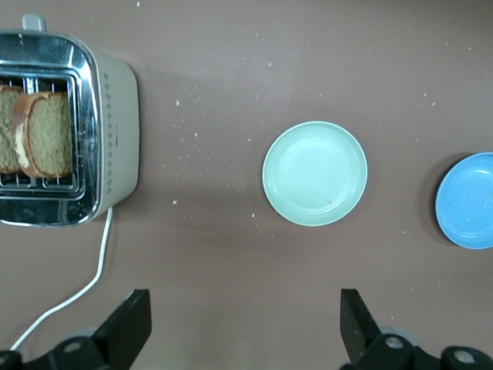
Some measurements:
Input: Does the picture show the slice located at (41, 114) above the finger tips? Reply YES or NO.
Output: YES.
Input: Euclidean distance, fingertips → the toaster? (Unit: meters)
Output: ~0.400 m.
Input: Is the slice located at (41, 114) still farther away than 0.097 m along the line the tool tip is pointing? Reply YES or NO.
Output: YES.
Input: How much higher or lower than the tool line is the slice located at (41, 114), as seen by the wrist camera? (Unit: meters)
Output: Up by 0.113 m.
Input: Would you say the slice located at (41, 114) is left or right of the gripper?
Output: Left.
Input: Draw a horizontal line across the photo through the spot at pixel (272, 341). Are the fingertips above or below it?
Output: Above.
